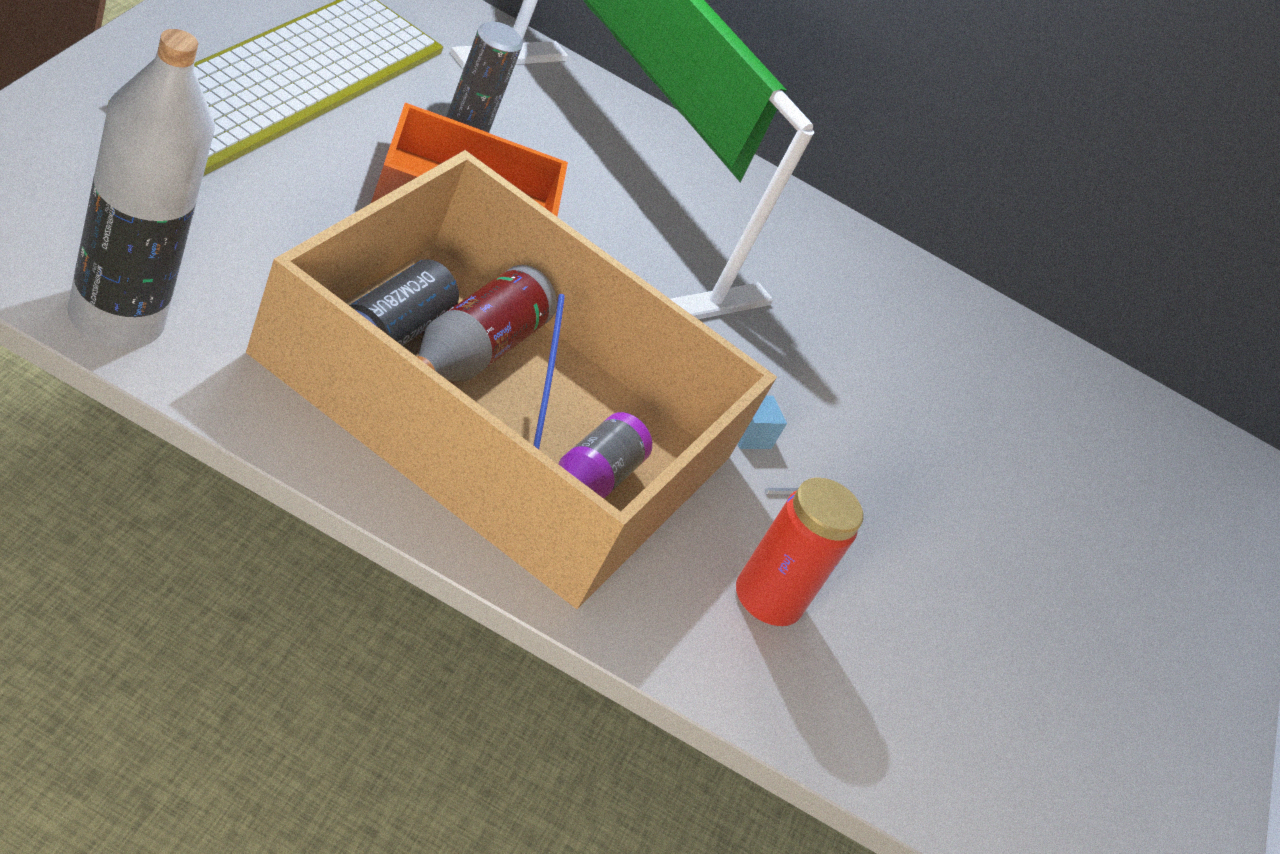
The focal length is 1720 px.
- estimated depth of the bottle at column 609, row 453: 1.6 metres
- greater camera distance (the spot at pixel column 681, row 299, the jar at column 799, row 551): the spot at pixel column 681, row 299
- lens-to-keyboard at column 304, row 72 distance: 1.9 metres
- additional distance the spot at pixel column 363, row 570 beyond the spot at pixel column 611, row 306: 0.8 metres
